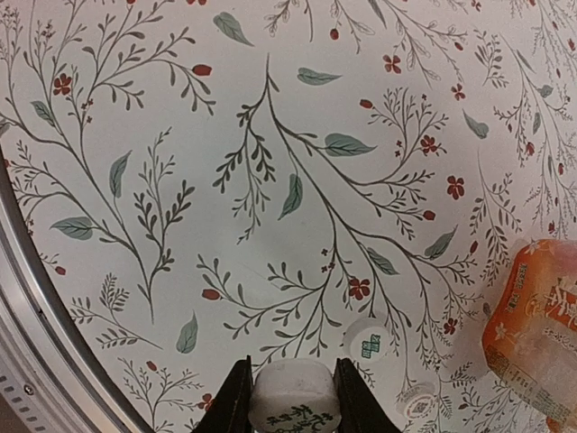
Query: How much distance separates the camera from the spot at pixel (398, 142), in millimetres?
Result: 181 mm from the camera.
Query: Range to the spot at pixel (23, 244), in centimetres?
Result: Close to 15.5 cm.
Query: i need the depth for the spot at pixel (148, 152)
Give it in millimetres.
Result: 162 mm from the camera.
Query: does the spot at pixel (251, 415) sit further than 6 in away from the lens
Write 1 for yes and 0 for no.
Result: 0
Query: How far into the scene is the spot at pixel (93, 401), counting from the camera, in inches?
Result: 6.7 in.
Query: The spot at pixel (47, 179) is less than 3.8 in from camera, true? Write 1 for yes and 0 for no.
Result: 0
